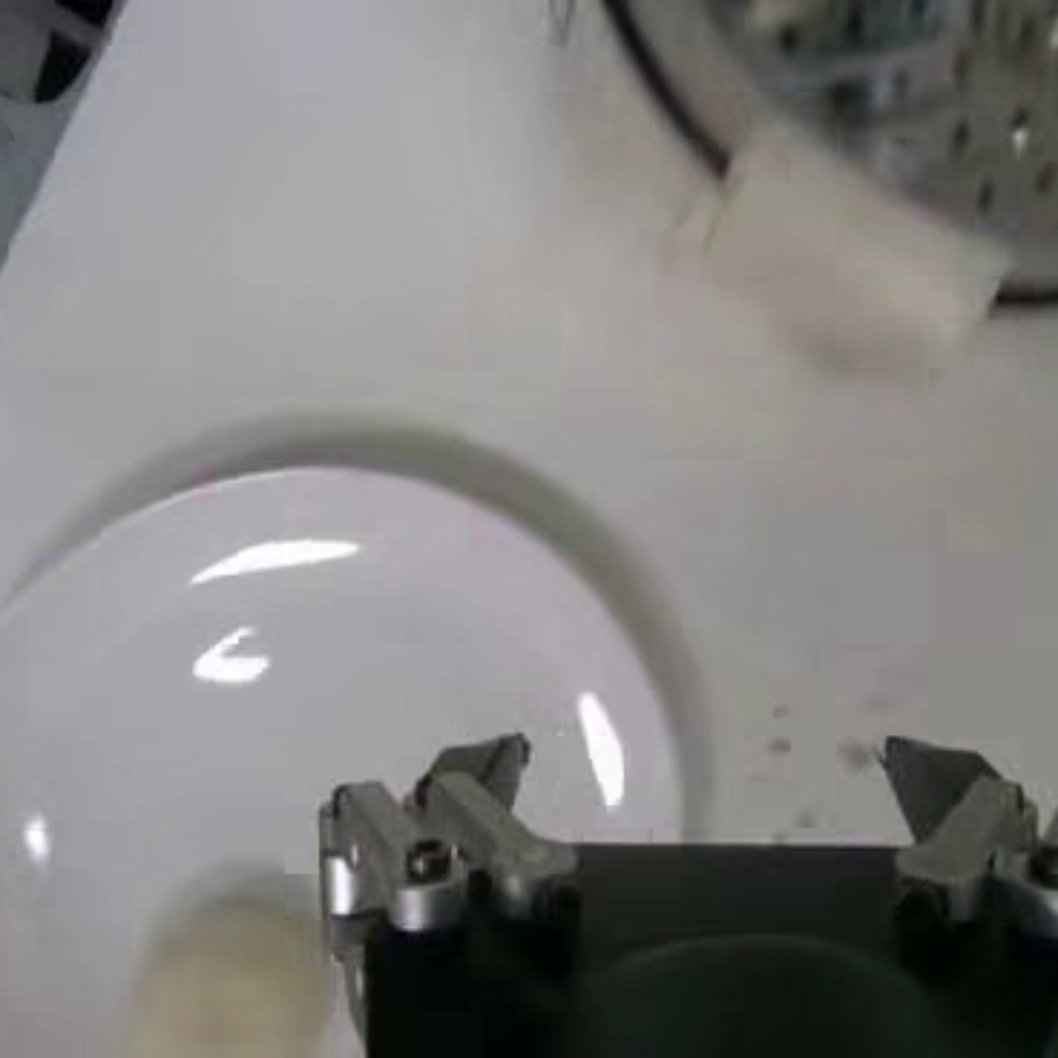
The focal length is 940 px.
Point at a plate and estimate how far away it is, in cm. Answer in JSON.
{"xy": [317, 622], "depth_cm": 42.5}
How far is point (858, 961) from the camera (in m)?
0.136
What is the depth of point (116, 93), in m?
0.409
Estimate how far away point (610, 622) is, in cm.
43.1
